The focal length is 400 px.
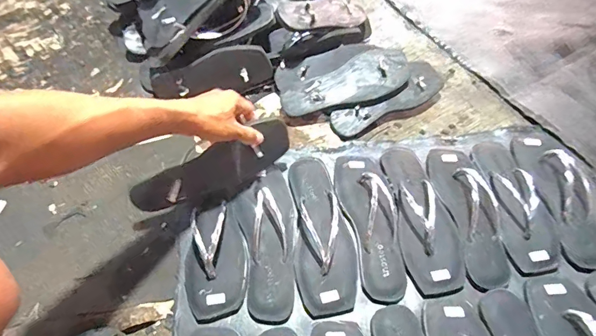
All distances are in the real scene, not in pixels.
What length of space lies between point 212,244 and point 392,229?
0.867ft

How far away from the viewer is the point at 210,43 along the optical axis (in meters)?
0.718

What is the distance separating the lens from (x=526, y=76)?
2.613 feet

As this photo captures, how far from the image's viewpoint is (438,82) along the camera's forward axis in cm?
74.9

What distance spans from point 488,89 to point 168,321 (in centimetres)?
70.6

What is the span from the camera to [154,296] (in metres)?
0.584

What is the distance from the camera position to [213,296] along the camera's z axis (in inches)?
21.81

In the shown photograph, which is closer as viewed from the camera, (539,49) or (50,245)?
(50,245)

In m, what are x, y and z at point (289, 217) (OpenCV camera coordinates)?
(-0.014, 0.078, 0.625)

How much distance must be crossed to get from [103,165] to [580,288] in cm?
76.7

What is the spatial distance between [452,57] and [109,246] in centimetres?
74.3

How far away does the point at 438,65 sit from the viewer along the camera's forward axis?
0.833 metres

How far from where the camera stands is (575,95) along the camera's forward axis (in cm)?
76.7

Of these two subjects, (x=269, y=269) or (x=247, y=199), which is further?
(x=247, y=199)

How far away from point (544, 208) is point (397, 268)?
9.69 inches

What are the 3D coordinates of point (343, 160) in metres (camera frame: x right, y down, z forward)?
(0.077, -0.013, 0.676)

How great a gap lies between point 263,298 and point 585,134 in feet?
2.065

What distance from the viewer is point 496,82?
78.8cm

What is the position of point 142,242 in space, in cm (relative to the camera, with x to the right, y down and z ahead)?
(-24.3, 11.6, 62.5)

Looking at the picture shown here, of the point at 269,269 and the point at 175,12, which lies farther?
the point at 175,12

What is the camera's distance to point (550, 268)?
0.569 meters

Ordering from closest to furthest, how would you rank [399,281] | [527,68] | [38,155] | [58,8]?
[38,155] → [399,281] → [527,68] → [58,8]

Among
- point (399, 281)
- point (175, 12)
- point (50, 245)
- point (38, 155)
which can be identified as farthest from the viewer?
point (175, 12)
